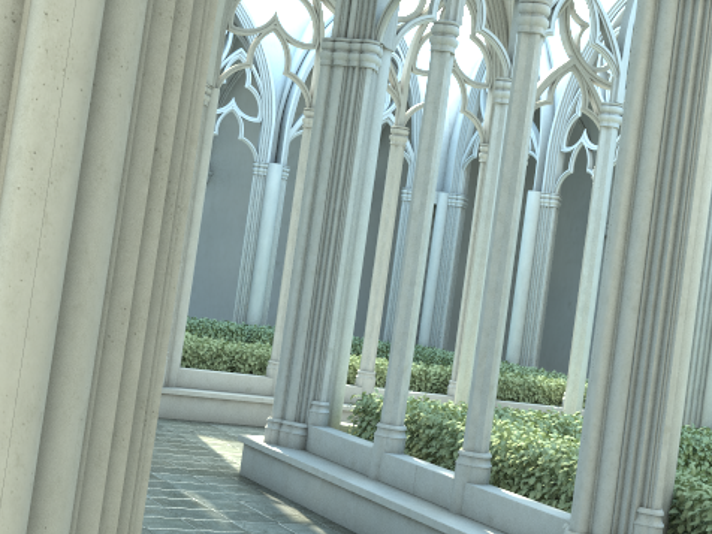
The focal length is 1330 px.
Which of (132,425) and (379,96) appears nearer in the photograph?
(132,425)

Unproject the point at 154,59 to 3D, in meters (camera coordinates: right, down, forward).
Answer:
(-0.38, -0.40, 2.51)

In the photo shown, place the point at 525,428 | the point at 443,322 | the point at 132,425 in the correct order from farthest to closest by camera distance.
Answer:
1. the point at 443,322
2. the point at 525,428
3. the point at 132,425

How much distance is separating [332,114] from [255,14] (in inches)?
604

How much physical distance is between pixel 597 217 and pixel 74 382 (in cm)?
1144

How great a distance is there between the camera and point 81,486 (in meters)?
2.46

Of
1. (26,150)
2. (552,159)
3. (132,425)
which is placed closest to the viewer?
(26,150)

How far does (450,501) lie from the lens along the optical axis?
9.47 meters

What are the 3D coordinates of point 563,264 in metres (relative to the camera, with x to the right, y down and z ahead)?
(4.78, -0.07, 30.58)

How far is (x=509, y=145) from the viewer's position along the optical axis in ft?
31.1

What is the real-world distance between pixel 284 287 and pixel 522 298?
8003 mm

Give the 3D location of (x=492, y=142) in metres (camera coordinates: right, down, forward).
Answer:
(1.33, -1.21, 12.87)

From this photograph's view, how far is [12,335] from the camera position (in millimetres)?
2235

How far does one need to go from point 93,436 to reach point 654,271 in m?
5.75

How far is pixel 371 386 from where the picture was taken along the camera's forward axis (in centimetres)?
1749

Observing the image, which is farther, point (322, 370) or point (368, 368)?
point (368, 368)

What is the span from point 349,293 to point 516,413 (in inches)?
72.9

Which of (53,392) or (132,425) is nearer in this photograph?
(53,392)

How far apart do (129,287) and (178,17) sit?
0.53m

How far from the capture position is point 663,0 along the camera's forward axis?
310 inches

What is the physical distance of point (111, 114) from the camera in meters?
2.38

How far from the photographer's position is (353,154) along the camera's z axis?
11879mm

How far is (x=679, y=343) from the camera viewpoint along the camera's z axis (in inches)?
304
